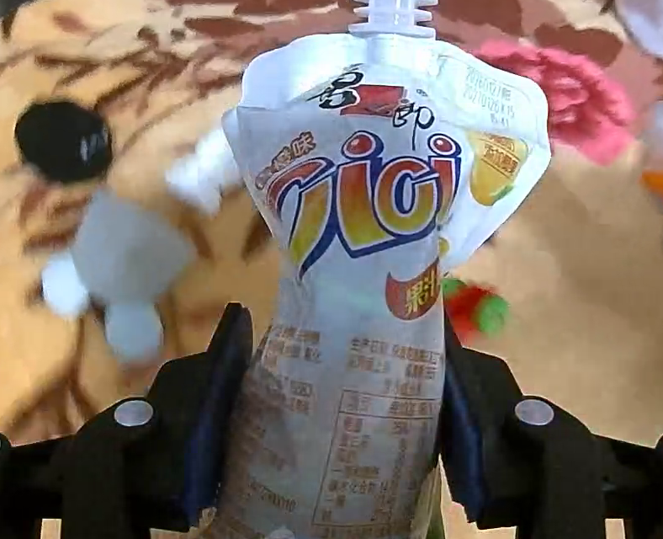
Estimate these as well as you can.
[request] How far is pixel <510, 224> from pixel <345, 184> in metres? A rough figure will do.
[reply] ~0.24 m
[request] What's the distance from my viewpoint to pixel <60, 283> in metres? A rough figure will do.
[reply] ~0.25 m
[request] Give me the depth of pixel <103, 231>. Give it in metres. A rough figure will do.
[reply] ~0.23 m
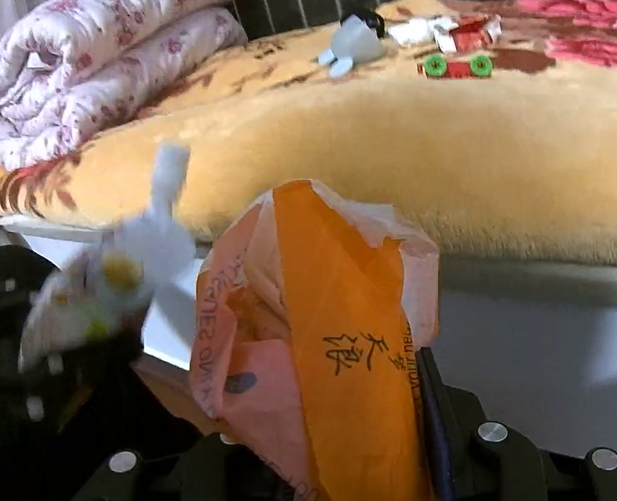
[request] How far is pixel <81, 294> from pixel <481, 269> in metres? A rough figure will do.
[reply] ~0.19 m
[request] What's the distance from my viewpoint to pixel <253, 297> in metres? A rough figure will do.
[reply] ~0.08 m
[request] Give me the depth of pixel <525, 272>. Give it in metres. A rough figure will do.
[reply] ~0.16 m
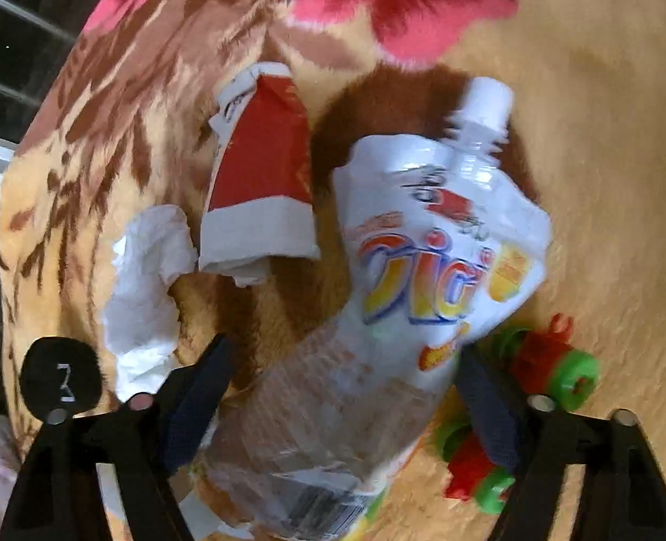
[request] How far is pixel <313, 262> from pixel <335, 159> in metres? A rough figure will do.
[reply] ~0.04 m
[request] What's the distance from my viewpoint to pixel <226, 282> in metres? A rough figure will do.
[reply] ~0.13 m
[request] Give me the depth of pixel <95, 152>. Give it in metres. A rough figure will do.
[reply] ~0.18 m
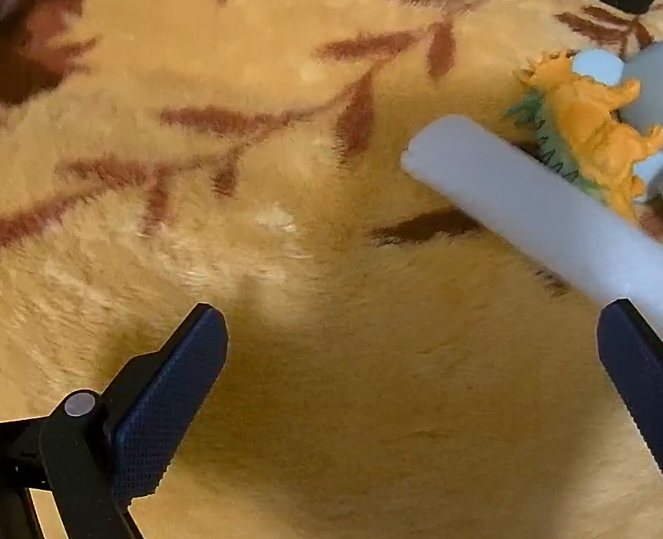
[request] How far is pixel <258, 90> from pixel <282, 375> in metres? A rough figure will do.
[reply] ~0.13 m
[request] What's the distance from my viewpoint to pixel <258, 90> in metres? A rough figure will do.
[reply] ~0.19 m
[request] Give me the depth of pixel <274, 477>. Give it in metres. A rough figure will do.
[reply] ~0.11 m
